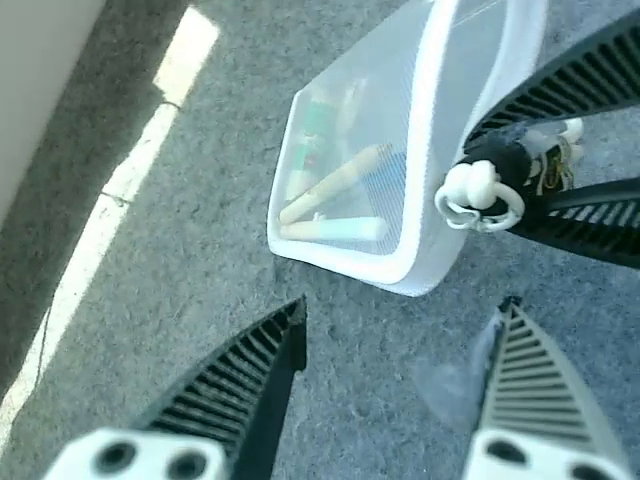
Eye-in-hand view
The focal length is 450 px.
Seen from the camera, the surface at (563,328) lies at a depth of 0.274 m.
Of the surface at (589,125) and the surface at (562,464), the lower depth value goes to the surface at (562,464).
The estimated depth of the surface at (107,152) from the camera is 0.421 m.
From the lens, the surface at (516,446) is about 0.072 m away.
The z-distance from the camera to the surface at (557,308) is 0.276 m.
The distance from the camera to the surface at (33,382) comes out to 0.412 m.
